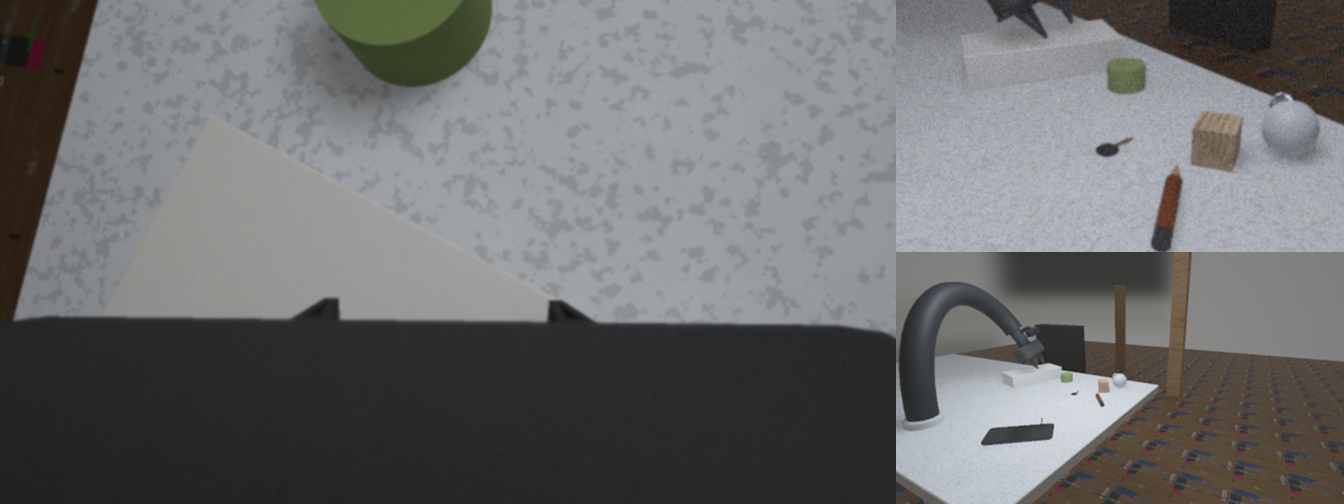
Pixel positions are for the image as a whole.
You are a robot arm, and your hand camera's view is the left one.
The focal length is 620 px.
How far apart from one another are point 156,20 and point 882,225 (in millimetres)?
244

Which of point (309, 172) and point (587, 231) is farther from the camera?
point (587, 231)

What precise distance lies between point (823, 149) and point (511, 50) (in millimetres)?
95

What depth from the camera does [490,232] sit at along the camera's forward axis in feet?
0.63

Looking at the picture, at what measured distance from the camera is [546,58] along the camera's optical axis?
19.5 centimetres

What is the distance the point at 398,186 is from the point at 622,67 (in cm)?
7.8

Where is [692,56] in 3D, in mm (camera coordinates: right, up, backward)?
(73, 59, -187)

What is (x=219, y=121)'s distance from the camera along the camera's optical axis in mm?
164

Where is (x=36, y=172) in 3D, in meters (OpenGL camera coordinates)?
(-0.636, 0.122, -0.966)

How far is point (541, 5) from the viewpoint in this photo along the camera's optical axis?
0.20 meters

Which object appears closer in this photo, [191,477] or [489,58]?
[191,477]

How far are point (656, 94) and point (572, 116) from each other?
0.03m

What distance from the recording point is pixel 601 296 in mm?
184

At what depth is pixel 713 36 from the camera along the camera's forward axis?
186mm

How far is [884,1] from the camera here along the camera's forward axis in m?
0.18

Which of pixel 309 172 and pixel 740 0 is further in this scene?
pixel 740 0

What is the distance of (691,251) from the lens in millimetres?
180
